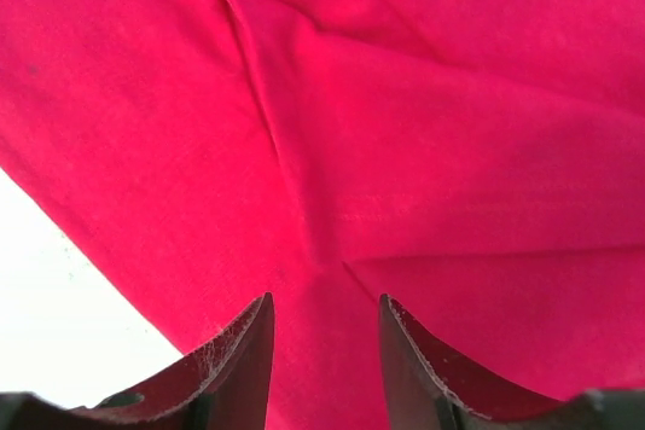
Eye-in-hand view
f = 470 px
Query: Distance from the end of the fingers to the red cloth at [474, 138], please. Report lengths in m. Roughly is fine.
Result: Approx. 0.08 meters.
